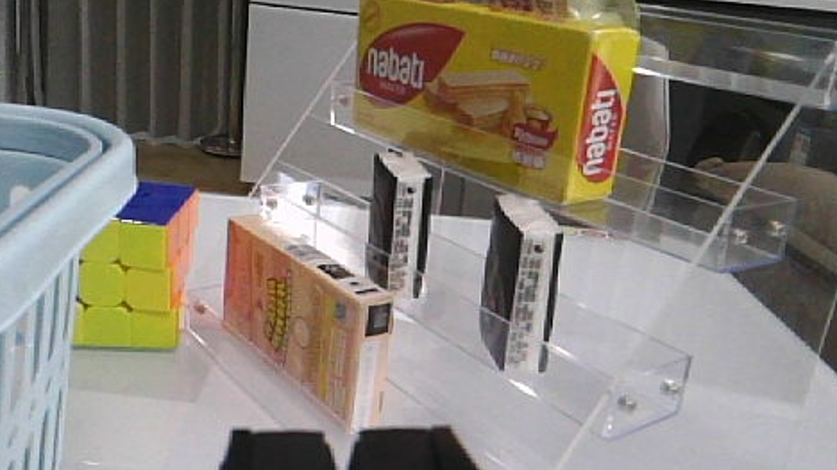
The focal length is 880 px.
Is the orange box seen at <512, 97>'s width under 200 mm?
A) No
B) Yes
B
